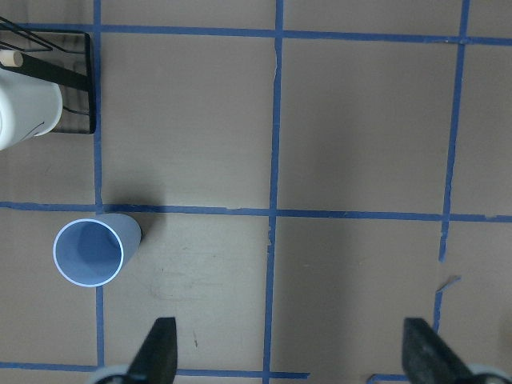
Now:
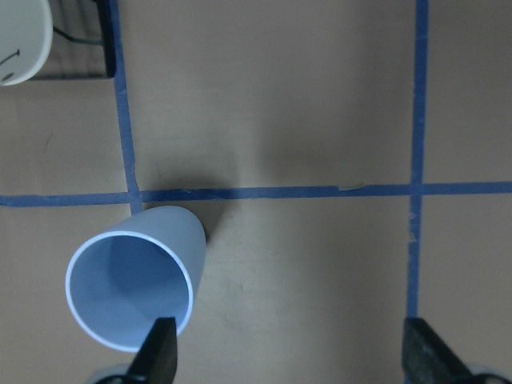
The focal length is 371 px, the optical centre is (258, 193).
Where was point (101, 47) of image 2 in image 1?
[88, 116]
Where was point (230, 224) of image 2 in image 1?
[158, 228]
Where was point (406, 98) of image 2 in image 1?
[266, 158]
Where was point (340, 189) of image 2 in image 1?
[227, 209]
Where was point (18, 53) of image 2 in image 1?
[43, 123]
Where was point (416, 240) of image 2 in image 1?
[272, 244]
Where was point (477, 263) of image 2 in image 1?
[309, 260]
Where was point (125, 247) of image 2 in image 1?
[89, 236]
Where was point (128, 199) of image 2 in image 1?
[95, 209]
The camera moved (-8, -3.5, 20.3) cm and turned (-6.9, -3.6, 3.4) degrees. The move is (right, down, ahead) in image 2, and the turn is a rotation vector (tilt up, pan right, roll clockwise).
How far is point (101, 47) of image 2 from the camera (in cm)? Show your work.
Match in image 1: (88, 116)
Lens distortion: small
Without the rotation = (88, 116) rotated by (6.9, 3.6, -3.4) degrees = (105, 81)
Parallax in y = 81 − 47 = 34 px
Pixels from centre = 81 − 193 = -112 px
Depth = (focal length × move down − pixels from centre × move ahead) ÷ parallax = (371 × (-3.5) − (-112) × 20.3) ÷ 34 = (-1298.5 − (-2273.6)) ÷ 34 = 975.1 ÷ 34 = 28.7 cm
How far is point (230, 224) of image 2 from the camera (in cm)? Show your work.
Match in image 1: (158, 228)
Lens distortion: small
Without the rotation = (158, 228) rotated by (6.9, 3.6, -3.4) degrees = (184, 188)
Parallax in x = 184 − 230 = -46 px
Pixels from centre = 184 − 258 = -74 px
Depth = (focal length × move right − pixels from centre × move ahead) ÷ parallax = (371 × (-8) − (-74) × 20.3) ÷ (-46) = (-2968 − (-1502.2)) ÷ (-46) = -1465.8 ÷ (-46) = 31.9 cm
